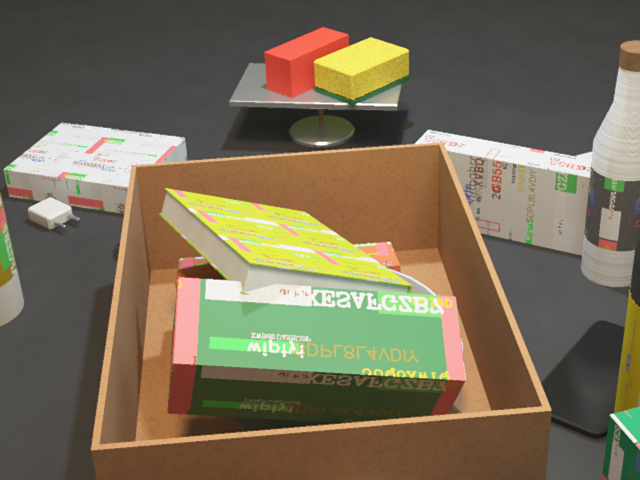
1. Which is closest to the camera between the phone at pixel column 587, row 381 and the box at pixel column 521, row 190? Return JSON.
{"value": "phone"}
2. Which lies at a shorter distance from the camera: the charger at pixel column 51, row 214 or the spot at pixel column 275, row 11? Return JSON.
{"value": "charger at pixel column 51, row 214"}
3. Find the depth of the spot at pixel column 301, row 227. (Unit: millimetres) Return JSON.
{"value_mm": 939}
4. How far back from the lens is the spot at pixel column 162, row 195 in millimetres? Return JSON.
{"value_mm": 1061}
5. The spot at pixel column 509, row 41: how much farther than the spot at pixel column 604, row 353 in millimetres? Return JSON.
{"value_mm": 648}
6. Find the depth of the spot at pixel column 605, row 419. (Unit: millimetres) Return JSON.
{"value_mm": 877}
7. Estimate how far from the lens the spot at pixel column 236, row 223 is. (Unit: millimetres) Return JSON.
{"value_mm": 886}
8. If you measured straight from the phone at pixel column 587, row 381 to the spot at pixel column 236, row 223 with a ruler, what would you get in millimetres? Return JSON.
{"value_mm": 321}
